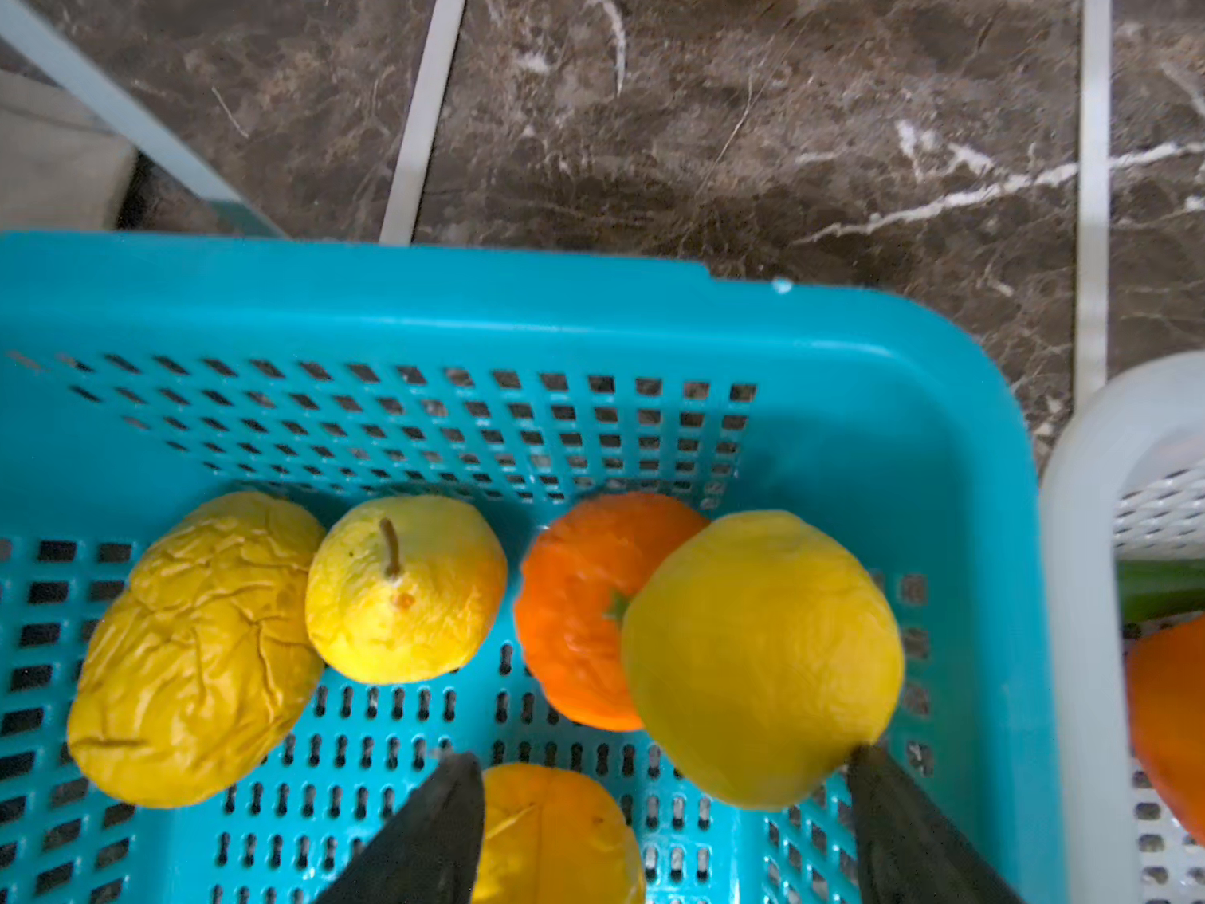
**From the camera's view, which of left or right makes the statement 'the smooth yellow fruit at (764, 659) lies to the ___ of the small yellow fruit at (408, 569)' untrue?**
Left

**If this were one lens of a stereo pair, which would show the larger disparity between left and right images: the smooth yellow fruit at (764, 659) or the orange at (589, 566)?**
The smooth yellow fruit

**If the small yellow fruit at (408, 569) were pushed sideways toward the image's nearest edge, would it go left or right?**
Left

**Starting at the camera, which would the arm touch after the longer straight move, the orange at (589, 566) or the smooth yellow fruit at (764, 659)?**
The orange

